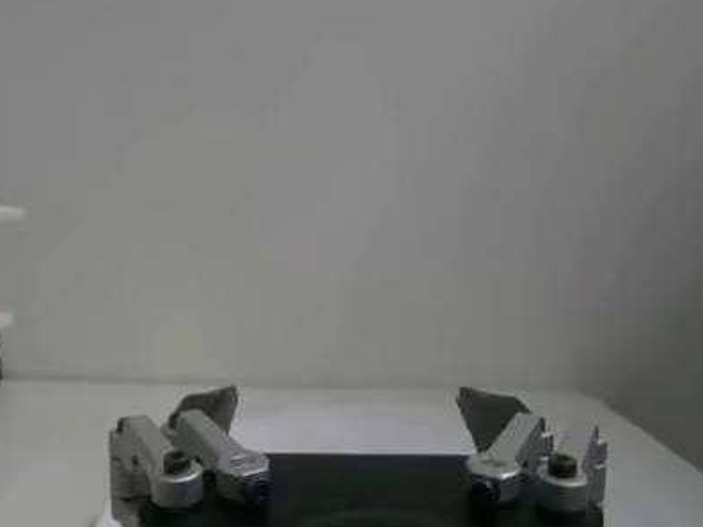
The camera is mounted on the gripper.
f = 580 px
Report the point-to-point distance between the point at (x=20, y=279) and the point at (x=604, y=84). Give it in meters. Just the number.
0.639
Between the point at (x=686, y=393) and the point at (x=650, y=38), how far is it (meters)? Just the number.
0.389
Along the viewing direction, how far away is the point at (x=650, y=38) (meters)? Just the number.
0.604
How far does the camera sit from the point at (x=686, y=393) (meters)? Just the number.
0.672
camera to the point at (x=52, y=385) distance pls
Give it in meters. Just the number.
0.592
